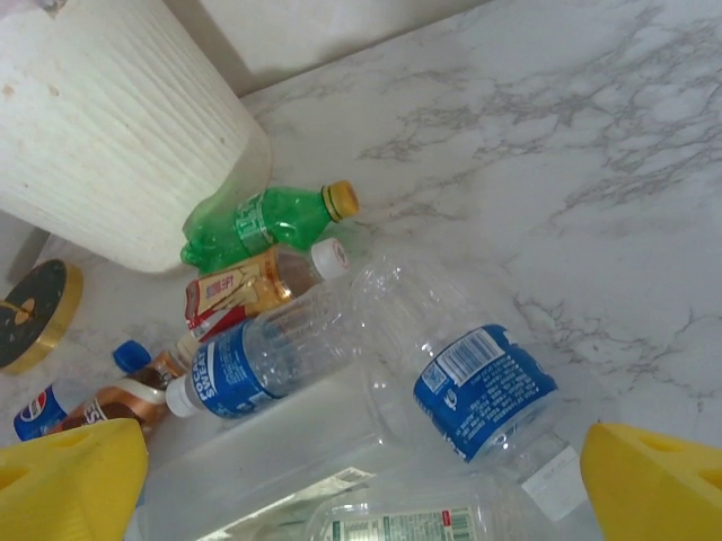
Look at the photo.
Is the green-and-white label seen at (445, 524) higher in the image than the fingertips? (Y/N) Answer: N.
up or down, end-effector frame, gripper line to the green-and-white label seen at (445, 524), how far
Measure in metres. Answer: In the end effector frame, the vertical misalignment between the approach axis and the green-and-white label seen at (445, 524) is 0.107m down.
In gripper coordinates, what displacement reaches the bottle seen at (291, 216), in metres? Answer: In gripper coordinates, the offset from the fingertips to the bottle seen at (291, 216) is 0.059m to the left, 0.036m down and 0.275m forward.
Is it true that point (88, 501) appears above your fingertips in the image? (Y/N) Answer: N.
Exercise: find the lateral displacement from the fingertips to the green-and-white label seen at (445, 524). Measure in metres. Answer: I need to move sideways to line up with the green-and-white label seen at (445, 524), and the move is 0.035m to the right.
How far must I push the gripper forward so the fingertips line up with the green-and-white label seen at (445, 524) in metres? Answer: The along-axis distance from the fingertips to the green-and-white label seen at (445, 524) works out to 0.060m.
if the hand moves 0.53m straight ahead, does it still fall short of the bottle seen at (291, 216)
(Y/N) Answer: N
